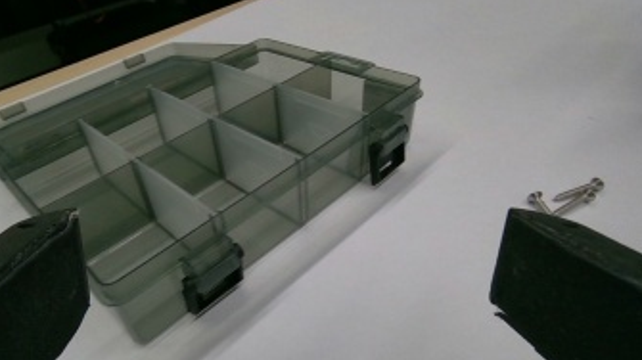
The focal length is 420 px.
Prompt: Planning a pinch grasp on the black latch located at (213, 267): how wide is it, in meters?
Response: ~0.025 meters.

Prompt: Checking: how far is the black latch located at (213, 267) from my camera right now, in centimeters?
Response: ~16.0 centimeters.

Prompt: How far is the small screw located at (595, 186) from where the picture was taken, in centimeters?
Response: ~20.5 centimeters.

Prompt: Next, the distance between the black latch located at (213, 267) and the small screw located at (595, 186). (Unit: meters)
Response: ~0.193 meters.

